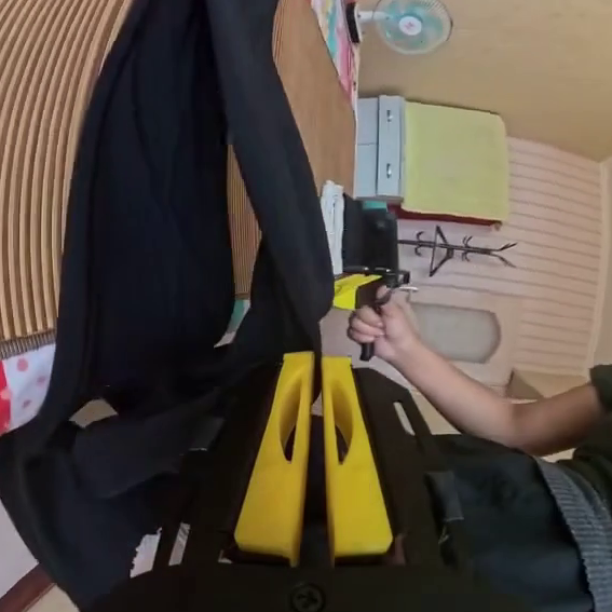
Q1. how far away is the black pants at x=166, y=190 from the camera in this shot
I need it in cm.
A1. 25.2 centimeters

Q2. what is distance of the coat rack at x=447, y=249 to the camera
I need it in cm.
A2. 224.8 centimeters

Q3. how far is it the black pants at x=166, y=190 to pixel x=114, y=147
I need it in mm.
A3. 65 millimeters

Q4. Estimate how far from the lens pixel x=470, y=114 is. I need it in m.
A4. 1.895 meters

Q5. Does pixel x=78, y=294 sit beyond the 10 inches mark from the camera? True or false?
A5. false

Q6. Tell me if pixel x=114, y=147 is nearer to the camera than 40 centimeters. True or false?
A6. true

